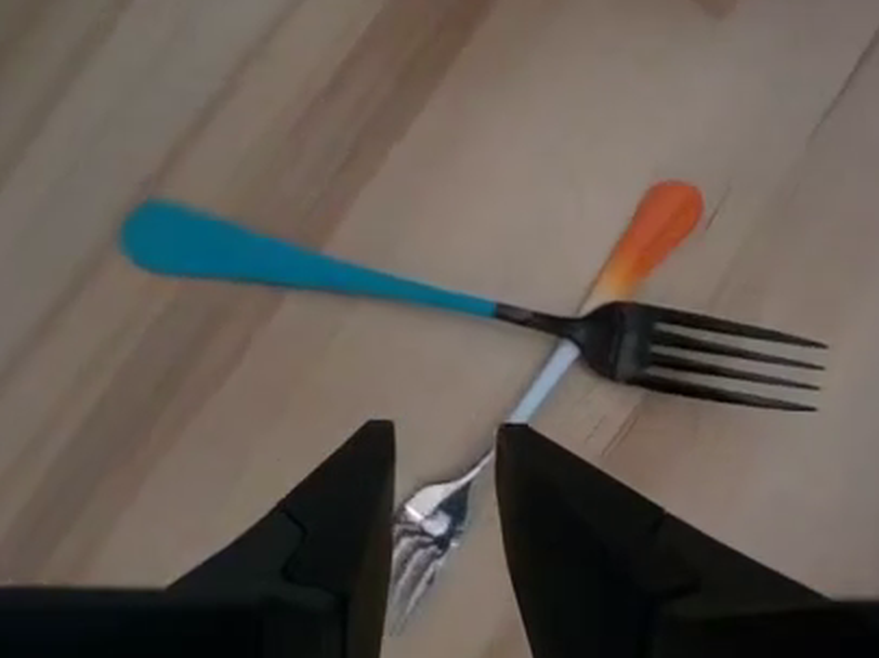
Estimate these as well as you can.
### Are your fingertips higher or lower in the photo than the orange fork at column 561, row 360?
Lower.

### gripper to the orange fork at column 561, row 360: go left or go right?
Right.

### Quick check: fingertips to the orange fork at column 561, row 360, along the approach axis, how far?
10.8 cm.

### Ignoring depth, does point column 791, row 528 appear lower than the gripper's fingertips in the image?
Yes.

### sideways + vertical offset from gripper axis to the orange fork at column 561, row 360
4.2 cm right / 2.5 cm down.

